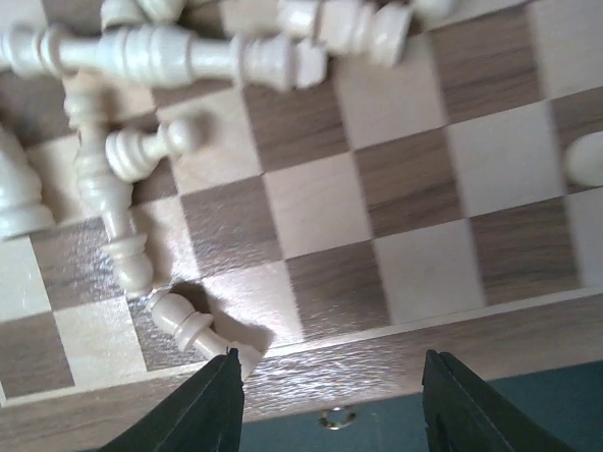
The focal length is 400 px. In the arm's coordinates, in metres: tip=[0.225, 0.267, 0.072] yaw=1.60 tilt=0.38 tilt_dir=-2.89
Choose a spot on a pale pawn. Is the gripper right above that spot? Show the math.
Pale pawn: pixel (134, 152)
Spot straight below the gripper: (342, 323)
Error right in the image ≈ -0.063 m
Error up in the image ≈ 0.057 m
Image right, in the arm's axes = (cos(yaw), sin(yaw)) = (cos(1.60), sin(1.60)) = (-0.029, 1.000)
Image up, in the arm's axes = (-sin(yaw), cos(yaw)) = (-1.000, -0.029)
Move = error right × image right + error up × image up = -0.063 × (-0.029, 1.000) + 0.057 × (-1.000, -0.029) = (-0.055, -0.065) m
Target = tip + move = (0.225, 0.267) + (-0.055, -0.065) = (0.170, 0.202) m
Length of the move = √((-0.055)² + (-0.065)²) = 0.085 m
Lined up (within 0.02 m)? 0.085 ≥ 0.02, so no
